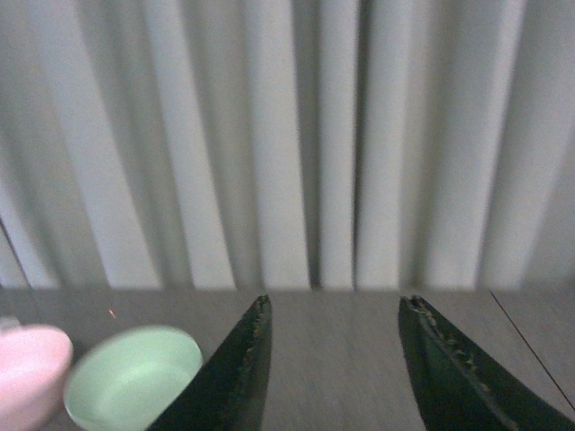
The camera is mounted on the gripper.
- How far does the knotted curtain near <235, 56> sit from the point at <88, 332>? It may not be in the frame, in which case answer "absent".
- absent
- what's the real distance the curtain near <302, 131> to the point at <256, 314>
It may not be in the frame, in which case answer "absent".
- approximately 15.8 inches
